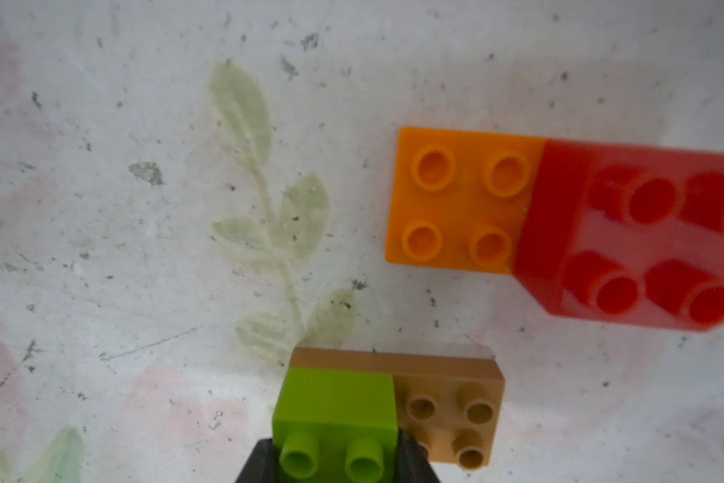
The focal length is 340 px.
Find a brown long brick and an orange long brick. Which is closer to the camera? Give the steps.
Brown long brick: pixel (448, 407), depth: about 10.2 cm
Orange long brick: pixel (459, 199), depth: about 8.1 cm
Comparison: 8.1 < 10.2
Closer to the camera: orange long brick
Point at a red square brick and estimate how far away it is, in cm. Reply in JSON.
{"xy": [651, 237], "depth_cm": 6.2}
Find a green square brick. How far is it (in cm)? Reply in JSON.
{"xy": [339, 411], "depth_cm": 8.8}
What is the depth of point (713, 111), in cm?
8.0
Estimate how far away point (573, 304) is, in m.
0.067
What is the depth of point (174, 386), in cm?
12.3
